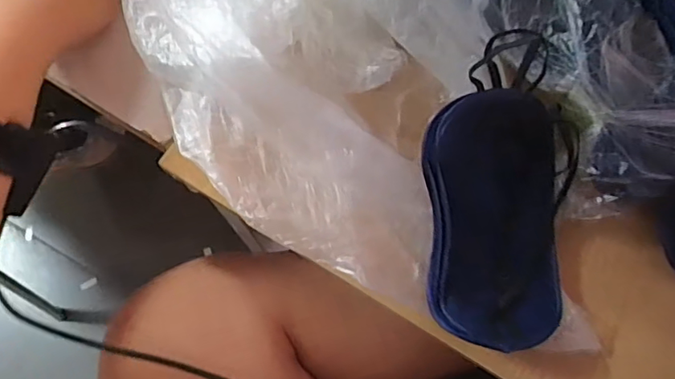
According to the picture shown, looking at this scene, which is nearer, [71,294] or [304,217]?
[304,217]

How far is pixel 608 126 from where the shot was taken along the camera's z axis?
0.352 metres

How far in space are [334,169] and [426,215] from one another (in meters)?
0.074

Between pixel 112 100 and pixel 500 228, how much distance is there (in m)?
0.322

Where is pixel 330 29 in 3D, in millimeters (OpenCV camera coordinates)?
(-5, -119, 404)

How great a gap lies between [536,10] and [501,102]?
6.7cm

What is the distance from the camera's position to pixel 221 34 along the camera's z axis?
353 mm

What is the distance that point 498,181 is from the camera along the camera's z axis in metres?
0.380

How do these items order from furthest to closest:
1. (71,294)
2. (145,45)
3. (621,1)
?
(71,294), (145,45), (621,1)

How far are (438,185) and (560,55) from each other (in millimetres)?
117

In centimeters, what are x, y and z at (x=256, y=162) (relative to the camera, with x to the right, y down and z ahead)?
(-6.0, -2.0, 40.4)

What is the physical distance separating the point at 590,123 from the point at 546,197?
0.195 ft

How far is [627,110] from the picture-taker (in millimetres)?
352

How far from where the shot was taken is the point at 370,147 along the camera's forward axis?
372 mm

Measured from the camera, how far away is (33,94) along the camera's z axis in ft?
1.261

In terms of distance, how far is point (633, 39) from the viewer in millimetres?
352

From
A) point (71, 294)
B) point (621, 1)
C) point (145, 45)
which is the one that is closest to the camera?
point (621, 1)

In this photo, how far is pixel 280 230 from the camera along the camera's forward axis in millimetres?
377

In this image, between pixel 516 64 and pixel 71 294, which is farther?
pixel 71 294

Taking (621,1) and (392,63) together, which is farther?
(392,63)

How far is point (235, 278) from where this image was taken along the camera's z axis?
44.4 centimetres

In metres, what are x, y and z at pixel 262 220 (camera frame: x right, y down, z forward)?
(-0.052, 0.021, 0.379)

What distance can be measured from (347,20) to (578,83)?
0.546 feet
